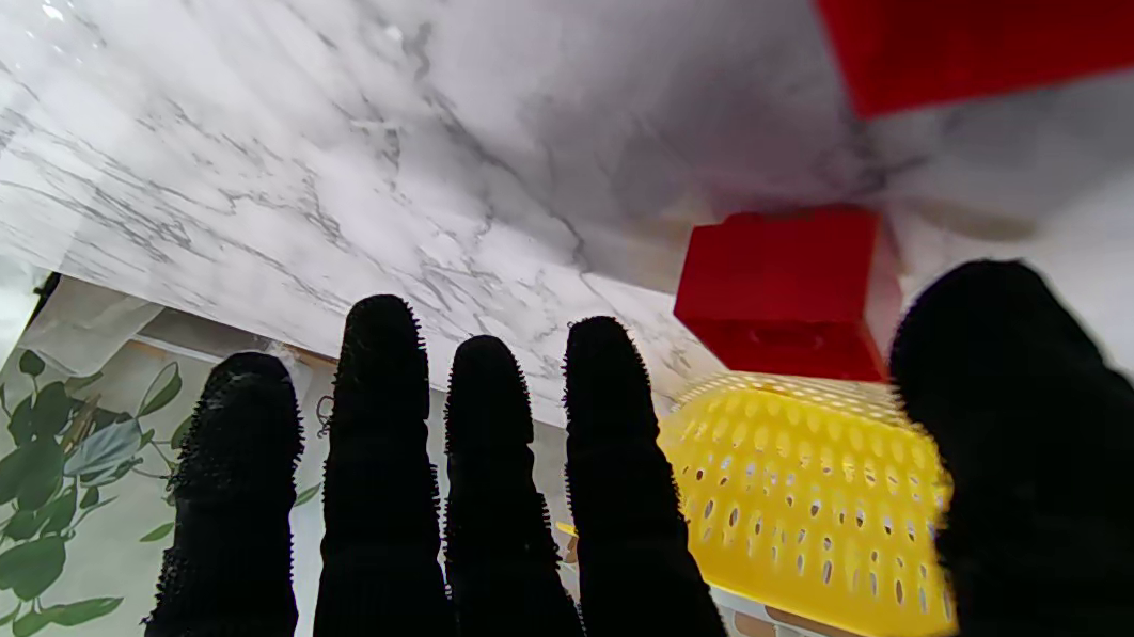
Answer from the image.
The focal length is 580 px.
Does the red block near x=786, y=292 fit in 5 cm of space side to side?
A) Yes B) No
-> A)
